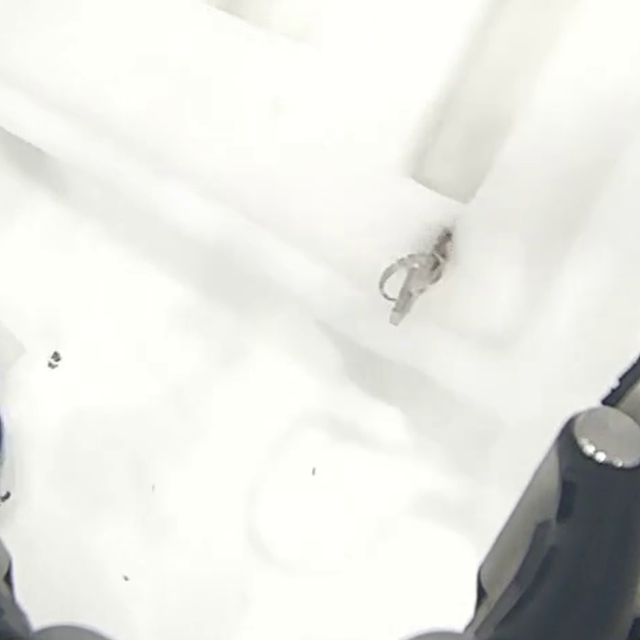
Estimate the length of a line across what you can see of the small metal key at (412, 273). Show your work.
Physical size ≈ 3.0 cm
Endpoints: (388, 301), (452, 230)
Apparent size = √((452 - 388)² + (301 - 230)²) = 96 px
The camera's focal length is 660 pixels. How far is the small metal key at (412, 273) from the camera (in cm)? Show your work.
Distance from the camera = focal length · physical size / apparent size = 660 · 3.0 / 96 = 20.6 cm
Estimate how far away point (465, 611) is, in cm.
23.5
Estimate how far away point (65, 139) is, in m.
0.26
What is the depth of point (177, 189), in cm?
23.6
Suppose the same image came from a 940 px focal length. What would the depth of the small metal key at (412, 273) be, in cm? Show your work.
Distance from the camera = focal length · physical size / apparent size = 940 · 3.0 / 96 = 29.4 cm
